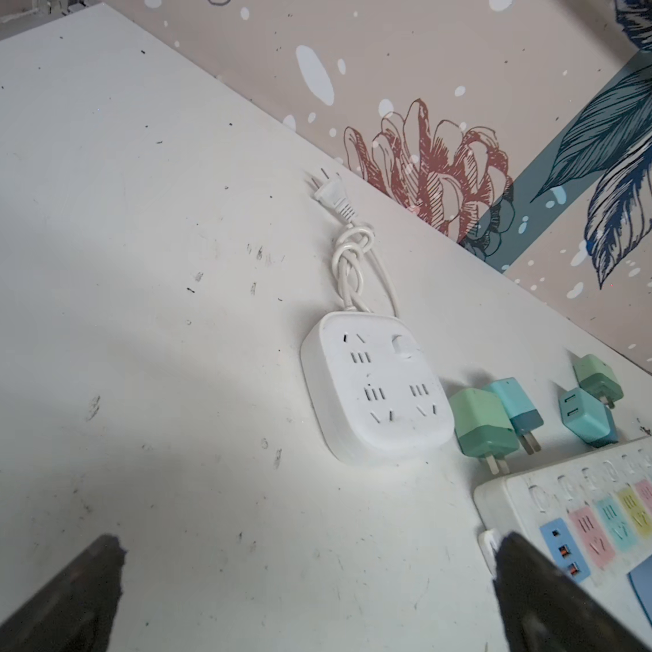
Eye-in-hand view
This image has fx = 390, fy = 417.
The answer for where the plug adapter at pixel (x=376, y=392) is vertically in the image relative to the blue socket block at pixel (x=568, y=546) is up.
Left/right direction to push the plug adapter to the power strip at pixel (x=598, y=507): right.
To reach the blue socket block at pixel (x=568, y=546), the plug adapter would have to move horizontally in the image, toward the right.
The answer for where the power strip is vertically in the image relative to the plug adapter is down.
